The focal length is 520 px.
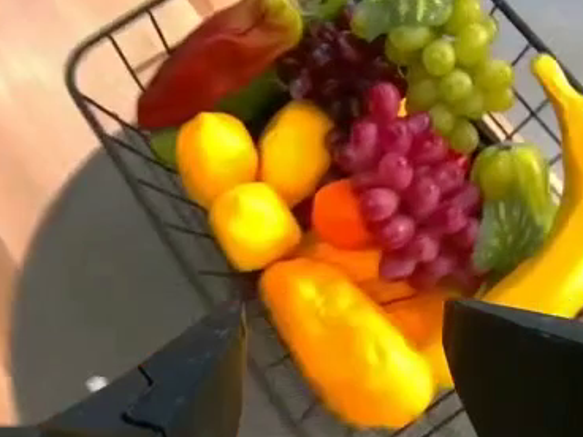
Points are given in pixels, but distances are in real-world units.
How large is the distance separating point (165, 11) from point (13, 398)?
12.59 inches

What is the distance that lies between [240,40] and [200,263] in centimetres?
16.3

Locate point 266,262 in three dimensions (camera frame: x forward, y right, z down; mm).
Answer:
(302, -14, 26)

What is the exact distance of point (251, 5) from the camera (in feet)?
0.948

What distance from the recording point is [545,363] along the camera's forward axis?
0.070 m

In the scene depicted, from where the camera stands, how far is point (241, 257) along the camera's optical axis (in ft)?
0.972

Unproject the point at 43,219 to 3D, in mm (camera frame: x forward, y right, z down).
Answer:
(387, -186, 1)

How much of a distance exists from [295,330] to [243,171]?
0.321 feet

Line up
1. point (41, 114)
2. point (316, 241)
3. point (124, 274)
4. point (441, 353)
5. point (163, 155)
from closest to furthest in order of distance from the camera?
point (441, 353) → point (316, 241) → point (163, 155) → point (124, 274) → point (41, 114)

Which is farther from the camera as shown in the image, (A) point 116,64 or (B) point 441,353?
(A) point 116,64

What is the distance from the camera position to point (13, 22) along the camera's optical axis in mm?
431

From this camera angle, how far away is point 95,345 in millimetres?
362

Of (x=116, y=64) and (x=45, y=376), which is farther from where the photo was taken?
(x=116, y=64)

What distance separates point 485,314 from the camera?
0.285ft

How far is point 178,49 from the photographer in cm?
31.2

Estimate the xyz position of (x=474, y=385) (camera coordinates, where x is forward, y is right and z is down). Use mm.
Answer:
(89, 32, 29)

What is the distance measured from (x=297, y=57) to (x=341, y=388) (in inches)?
7.38

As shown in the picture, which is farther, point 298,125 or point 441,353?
point 298,125

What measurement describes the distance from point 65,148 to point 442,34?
289 mm

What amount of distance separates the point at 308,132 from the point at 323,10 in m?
0.074

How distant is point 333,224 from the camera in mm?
293

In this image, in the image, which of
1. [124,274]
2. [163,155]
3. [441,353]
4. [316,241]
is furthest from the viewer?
[124,274]

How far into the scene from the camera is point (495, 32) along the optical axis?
0.278 m
